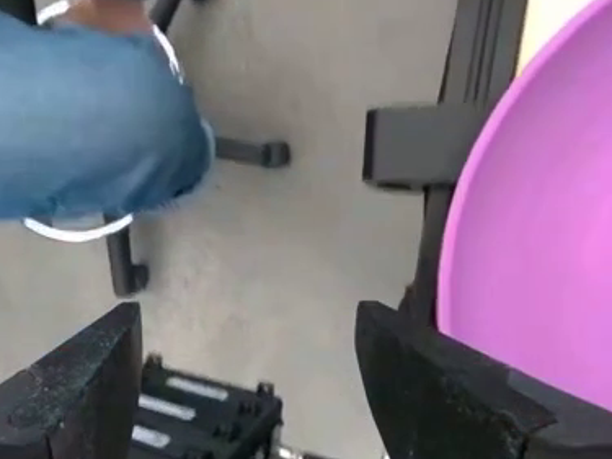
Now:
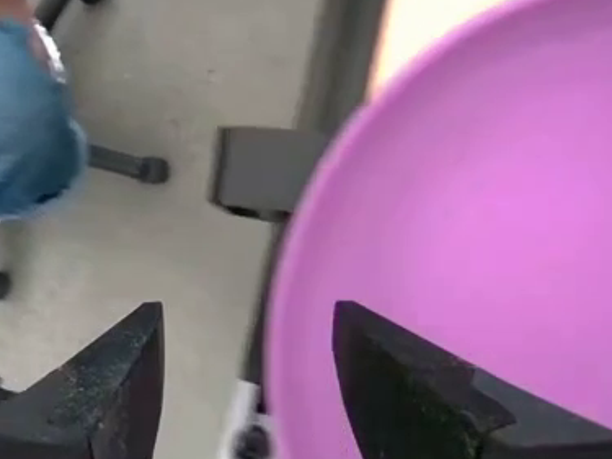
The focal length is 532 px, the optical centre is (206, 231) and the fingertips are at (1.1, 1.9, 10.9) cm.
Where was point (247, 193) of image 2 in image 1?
[397, 169]
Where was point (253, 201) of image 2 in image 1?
[404, 177]
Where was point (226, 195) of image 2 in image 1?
[376, 173]
